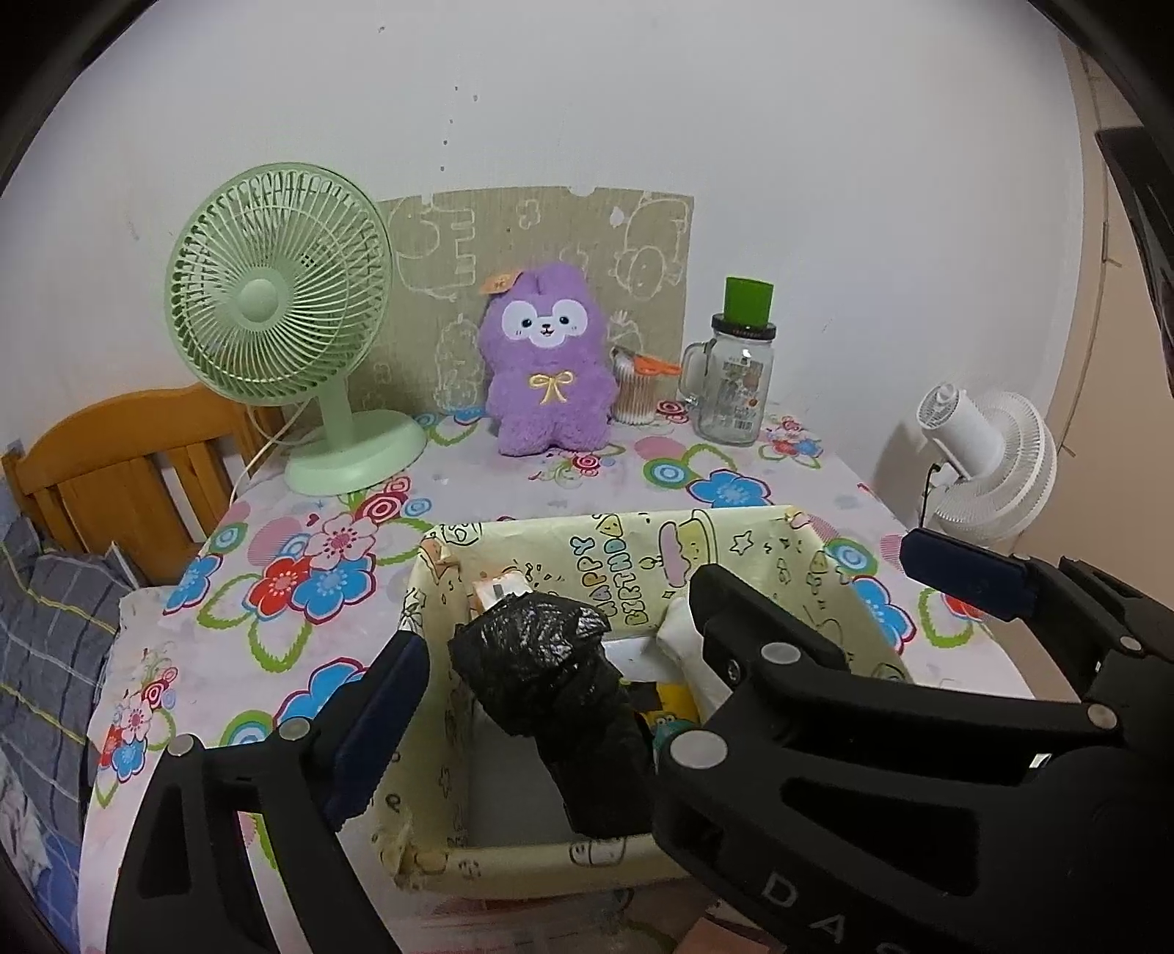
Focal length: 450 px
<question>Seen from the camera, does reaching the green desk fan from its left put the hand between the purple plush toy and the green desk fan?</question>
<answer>No.</answer>
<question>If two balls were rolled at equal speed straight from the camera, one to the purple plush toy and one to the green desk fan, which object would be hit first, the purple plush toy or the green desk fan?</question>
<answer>The green desk fan.</answer>
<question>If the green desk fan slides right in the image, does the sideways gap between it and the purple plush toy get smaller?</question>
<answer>Yes.</answer>
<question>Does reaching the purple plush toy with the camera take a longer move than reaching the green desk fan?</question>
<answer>Yes.</answer>
